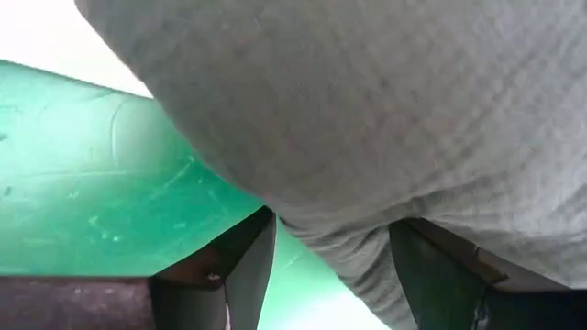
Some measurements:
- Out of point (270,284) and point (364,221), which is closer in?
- Point (364,221).
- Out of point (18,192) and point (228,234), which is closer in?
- Point (228,234).
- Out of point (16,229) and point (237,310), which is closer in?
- Point (237,310).
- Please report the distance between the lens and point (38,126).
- 0.101 meters.
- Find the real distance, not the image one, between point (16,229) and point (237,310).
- 0.093 meters.
